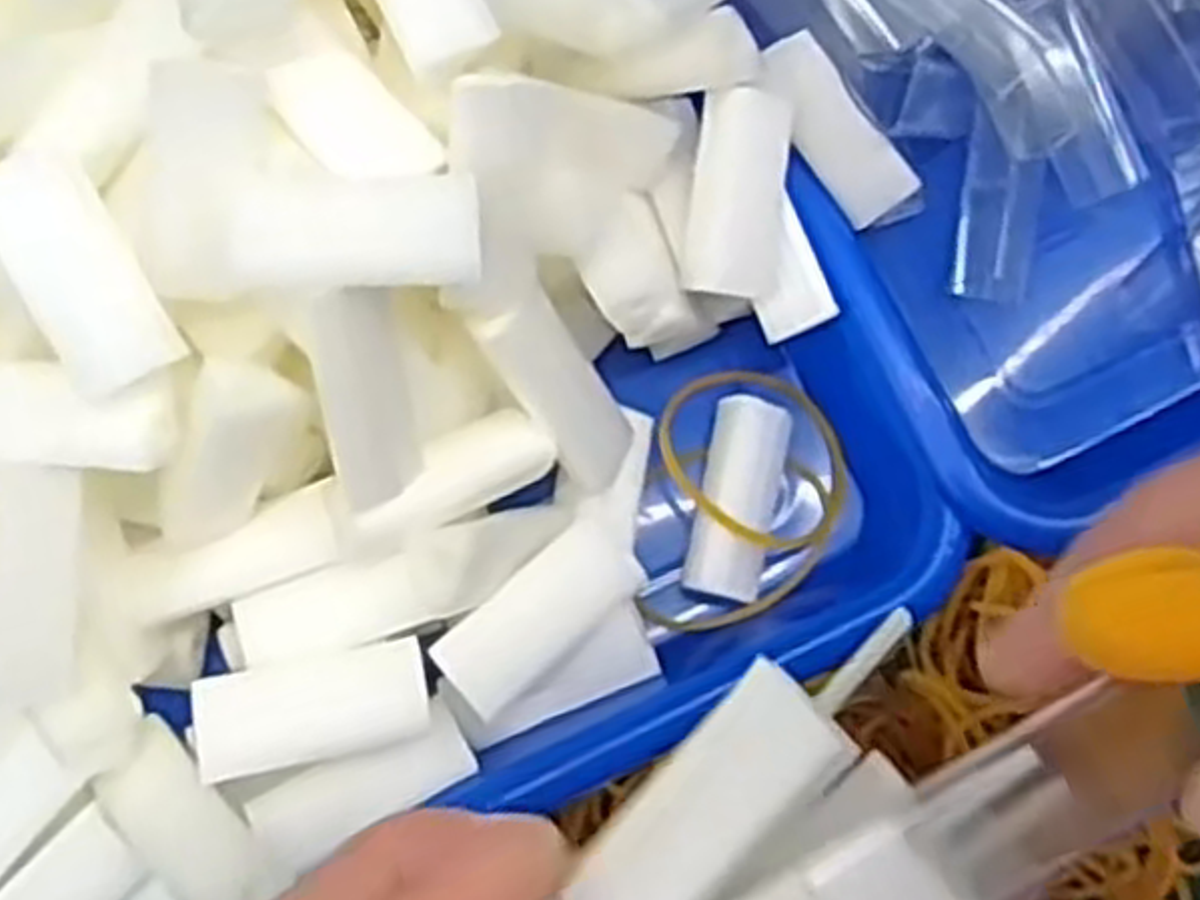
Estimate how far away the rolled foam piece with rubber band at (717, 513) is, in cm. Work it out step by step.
Edge pixels: (731, 371), (731, 629)
Physical span ≈ 6.0 cm
Span in the image = 629 - 371 = 258 px
Focal length ≈ 1380 px
Depth = focal length × physical span / span in the image = 1380 × 6.0 / 258 = 32.1 cm
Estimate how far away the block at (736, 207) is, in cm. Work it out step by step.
Edge pixels: (747, 85), (727, 300)
Physical span ≈ 4.8 cm
Span in the image = √((747 - 727)² + (300 - 85)²) = 216 px
Depth = focal length × physical span / span in the image = 1380 × 4.8 / 216 = 30.7 cm
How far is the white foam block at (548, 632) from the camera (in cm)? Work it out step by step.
Edge pixels: (453, 693), (625, 543)
Physical span ≈ 4.9 cm
Span in the image = √((625 - 453)² + (693 - 543)²) = 228 px
Depth = focal length × physical span / span in the image = 1380 × 4.9 / 228 = 29.7 cm
